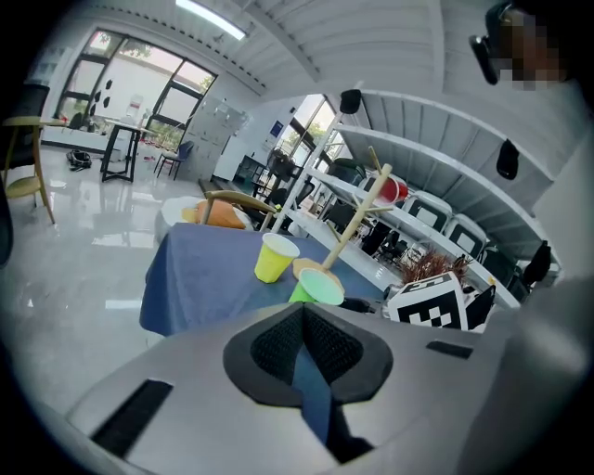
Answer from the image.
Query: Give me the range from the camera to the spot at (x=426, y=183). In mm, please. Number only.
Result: 857
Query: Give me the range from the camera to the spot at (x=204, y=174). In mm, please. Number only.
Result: 2668
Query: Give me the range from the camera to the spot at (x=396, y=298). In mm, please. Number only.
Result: 106
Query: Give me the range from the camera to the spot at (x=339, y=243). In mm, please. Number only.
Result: 333
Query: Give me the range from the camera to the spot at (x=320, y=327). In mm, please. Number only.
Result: 84
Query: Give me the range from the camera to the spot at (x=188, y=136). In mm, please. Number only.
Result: 2008
